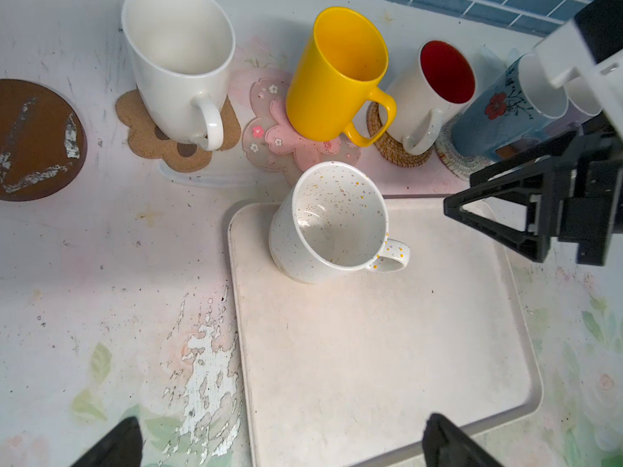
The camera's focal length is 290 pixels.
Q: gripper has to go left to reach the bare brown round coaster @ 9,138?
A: yes
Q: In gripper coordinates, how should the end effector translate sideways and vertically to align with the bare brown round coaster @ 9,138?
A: left 0.243 m; up 0.058 m
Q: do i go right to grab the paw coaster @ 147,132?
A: no
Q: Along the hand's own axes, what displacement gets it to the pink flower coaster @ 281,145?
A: left 0.003 m; up 0.040 m; forward 0.300 m
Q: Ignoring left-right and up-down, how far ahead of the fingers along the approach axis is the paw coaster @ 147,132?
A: 0.254 m
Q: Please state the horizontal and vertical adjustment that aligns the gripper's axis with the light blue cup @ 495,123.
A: right 0.262 m; up 0.061 m
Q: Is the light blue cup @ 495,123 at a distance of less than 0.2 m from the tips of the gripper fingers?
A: no
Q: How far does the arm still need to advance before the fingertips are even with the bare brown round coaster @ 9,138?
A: 0.209 m
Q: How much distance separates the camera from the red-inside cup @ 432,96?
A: 0.320 m
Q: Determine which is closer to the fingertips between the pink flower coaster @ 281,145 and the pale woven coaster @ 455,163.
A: the pink flower coaster
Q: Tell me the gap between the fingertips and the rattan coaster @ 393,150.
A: 0.378 m
